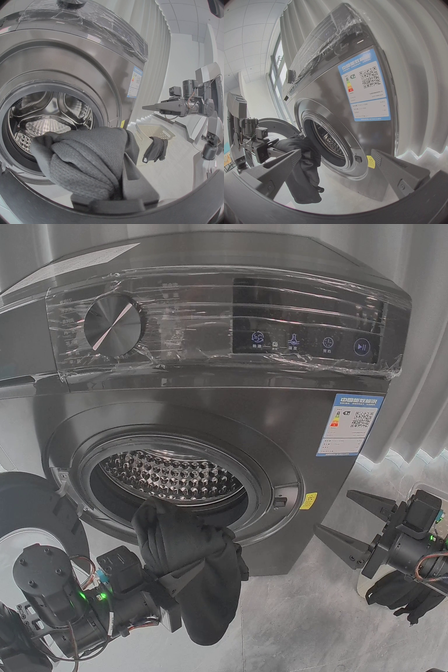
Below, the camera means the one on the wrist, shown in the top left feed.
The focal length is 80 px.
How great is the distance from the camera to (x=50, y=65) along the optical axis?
0.10 m

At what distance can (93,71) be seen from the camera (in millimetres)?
155

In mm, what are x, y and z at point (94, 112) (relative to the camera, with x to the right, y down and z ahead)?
(-47, 0, 204)

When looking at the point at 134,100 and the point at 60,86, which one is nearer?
the point at 60,86

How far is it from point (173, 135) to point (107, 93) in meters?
0.77

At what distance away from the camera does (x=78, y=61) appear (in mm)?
126

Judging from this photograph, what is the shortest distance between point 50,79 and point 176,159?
1.29m

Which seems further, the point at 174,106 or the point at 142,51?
the point at 142,51

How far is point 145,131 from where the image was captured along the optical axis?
0.75m

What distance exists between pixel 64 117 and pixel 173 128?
2.27 metres

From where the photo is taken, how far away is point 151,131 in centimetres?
77.3

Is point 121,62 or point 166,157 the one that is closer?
point 121,62

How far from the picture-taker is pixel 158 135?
760mm

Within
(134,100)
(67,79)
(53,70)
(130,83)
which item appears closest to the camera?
(53,70)

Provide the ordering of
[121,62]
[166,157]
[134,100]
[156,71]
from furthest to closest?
1. [156,71]
2. [166,157]
3. [134,100]
4. [121,62]

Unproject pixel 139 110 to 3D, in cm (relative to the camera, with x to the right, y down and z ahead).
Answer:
(53.2, -3.0, 141.6)

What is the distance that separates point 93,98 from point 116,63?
4.29 inches

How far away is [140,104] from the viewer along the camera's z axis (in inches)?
53.08

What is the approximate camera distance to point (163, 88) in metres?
1.98

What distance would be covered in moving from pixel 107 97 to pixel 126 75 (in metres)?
0.09

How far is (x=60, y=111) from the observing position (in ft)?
1.28

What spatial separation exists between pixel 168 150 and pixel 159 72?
1.58m

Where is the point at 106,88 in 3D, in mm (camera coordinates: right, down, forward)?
(-16, -62, 195)
